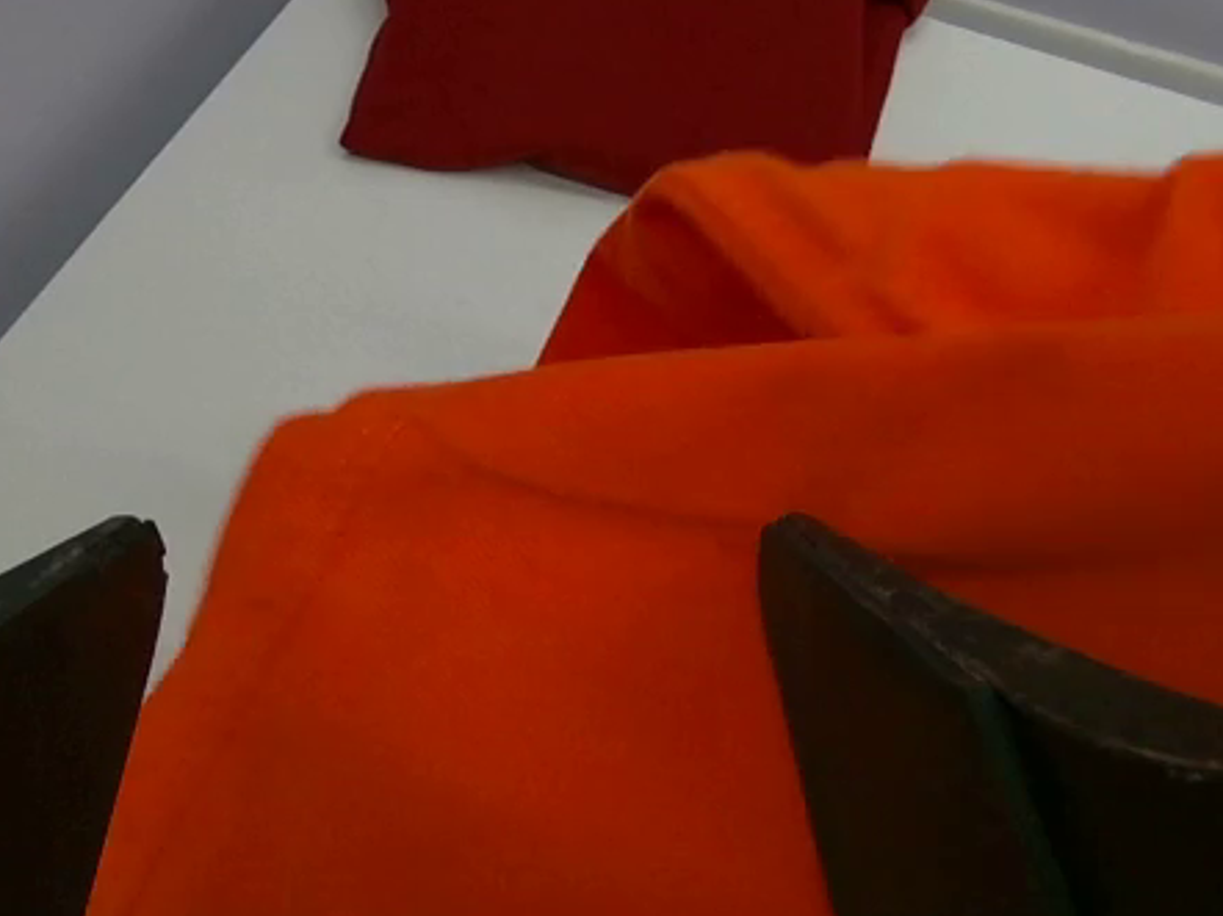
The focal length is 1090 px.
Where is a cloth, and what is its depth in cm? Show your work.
Pixel: (601, 23)
Edge pixels: (384, 28), (912, 21)
Size in pixels = √((912 - 384)² + (28 - 21)²) = 528 px
True size ≈ 26.7 cm
Distance = focal length × true size / size in pixels = 1090 × 26.7 / 528 = 55.1 cm
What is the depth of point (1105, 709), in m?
0.081
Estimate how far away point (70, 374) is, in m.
0.445
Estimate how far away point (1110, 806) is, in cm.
6.6
